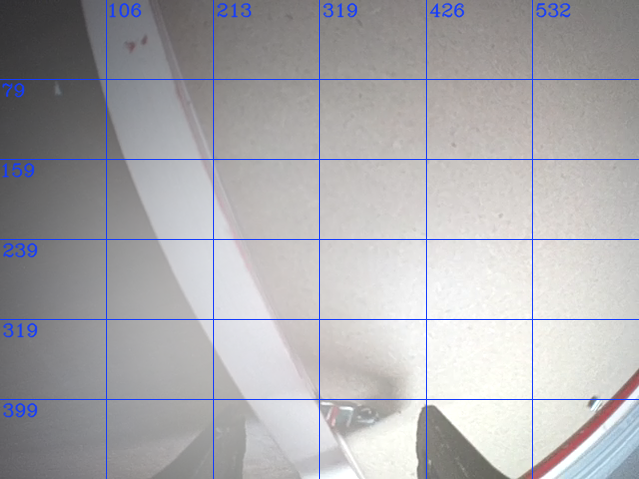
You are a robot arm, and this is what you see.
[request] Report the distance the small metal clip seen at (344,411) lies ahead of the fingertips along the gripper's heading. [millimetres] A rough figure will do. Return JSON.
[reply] {"answer_mm": 9}
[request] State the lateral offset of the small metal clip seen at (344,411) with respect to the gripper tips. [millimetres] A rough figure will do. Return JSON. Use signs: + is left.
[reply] {"left_mm": -5}
